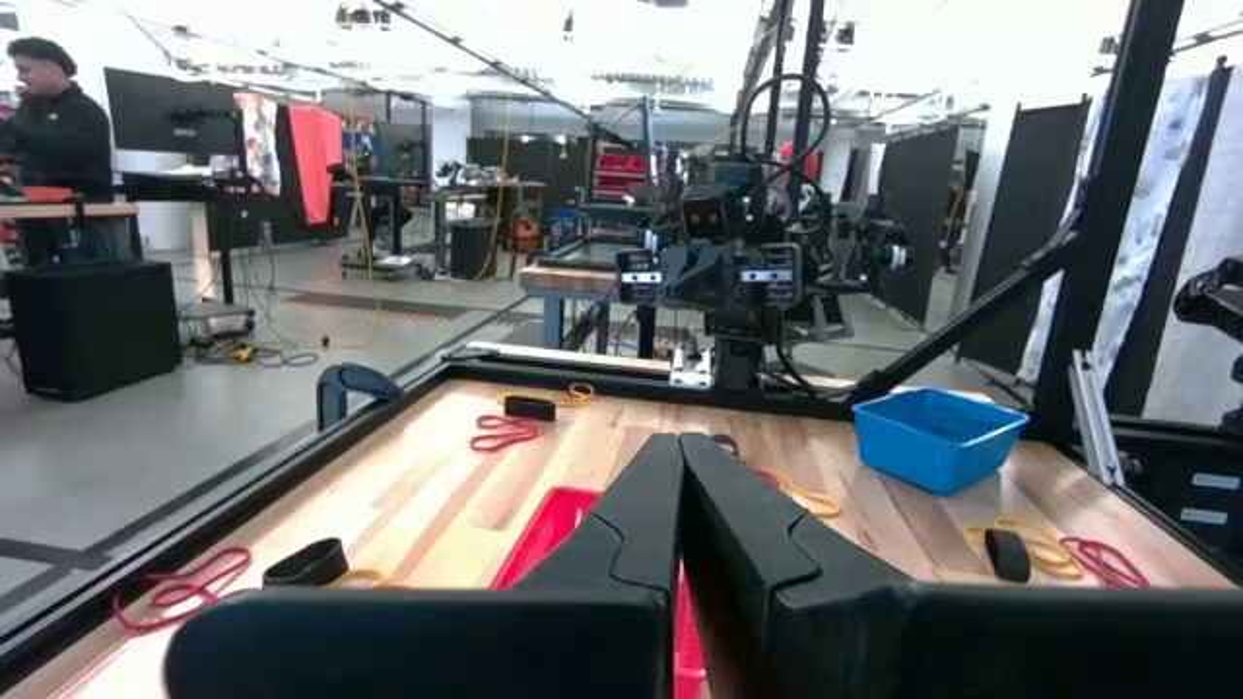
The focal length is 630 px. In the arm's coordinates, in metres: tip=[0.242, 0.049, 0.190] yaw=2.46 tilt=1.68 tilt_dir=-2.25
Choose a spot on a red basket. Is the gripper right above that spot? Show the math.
Red basket: pixel (568, 503)
Going straight down, the gripper lands: below the image
Error right in the image ≈ -0.042 m
Error up in the image ≈ 0.274 m
Image right, in the arm's axes = (cos(yaw), sin(yaw)) = (cos(2.46), sin(2.46)) = (-0.777, 0.630)
Image up, in the arm's axes = (-sin(yaw), cos(yaw)) = (-0.630, -0.777)
Move = error right × image right + error up × image up = -0.042 × (-0.777, 0.630) + 0.274 × (-0.630, -0.777) = (-0.140, -0.239) m
New position = tip + move = (0.242, 0.049) + (-0.140, -0.239) = (0.102, -0.190) m
Distance to move = √((-0.140)² + (-0.239)²) = 0.277 m
Lined up (within 0.02 m)? 0.277 ≥ 0.02, so no
